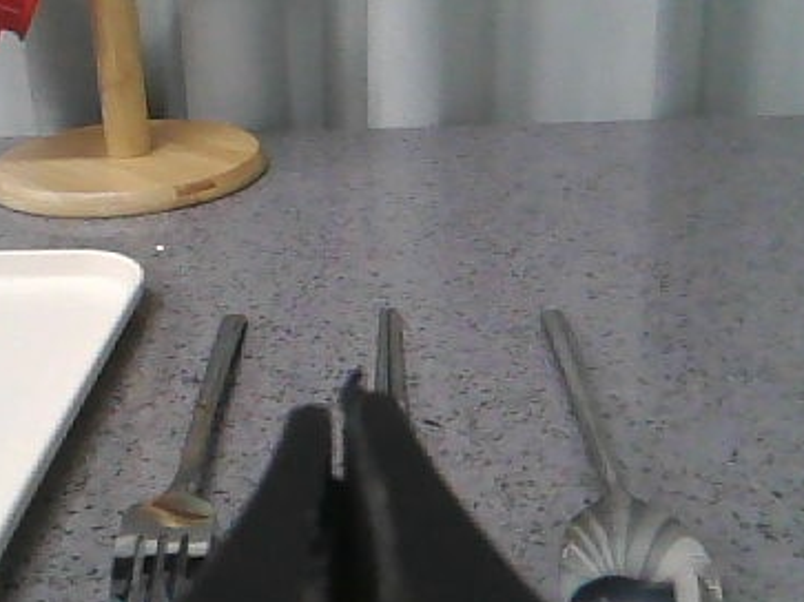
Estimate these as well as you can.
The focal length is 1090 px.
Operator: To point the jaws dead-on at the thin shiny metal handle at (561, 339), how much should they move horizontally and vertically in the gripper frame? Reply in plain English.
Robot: The in-plane displacement from the gripper axis to the thin shiny metal handle at (561, 339) amounts to 8.0 centimetres right and 11.9 centimetres down.
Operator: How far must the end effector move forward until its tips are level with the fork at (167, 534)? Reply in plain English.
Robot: In the gripper's forward direction, the gap from the tips to the fork at (167, 534) measures 11.9 centimetres.
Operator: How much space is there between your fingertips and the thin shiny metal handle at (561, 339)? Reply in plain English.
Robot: The distance from the fingertips to the thin shiny metal handle at (561, 339) is 28.7 centimetres.
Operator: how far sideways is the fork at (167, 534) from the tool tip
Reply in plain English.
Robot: The left/right gap between the gripper fingers and the fork at (167, 534) measures 4.2 centimetres left.
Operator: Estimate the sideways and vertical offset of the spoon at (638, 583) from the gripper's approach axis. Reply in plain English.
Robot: In the gripper frame, pointing the fingers straight at the spoon at (638, 583) calls for a shift of 6.9 centimetres right and 10.7 centimetres down.
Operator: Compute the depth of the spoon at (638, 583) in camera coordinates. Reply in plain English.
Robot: The depth of the spoon at (638, 583) is 25.7 centimetres.
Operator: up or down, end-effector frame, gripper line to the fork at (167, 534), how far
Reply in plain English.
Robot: In the gripper's frame, the fork at (167, 534) sits relative to its pointing line, up or down, at 10.1 centimetres down.
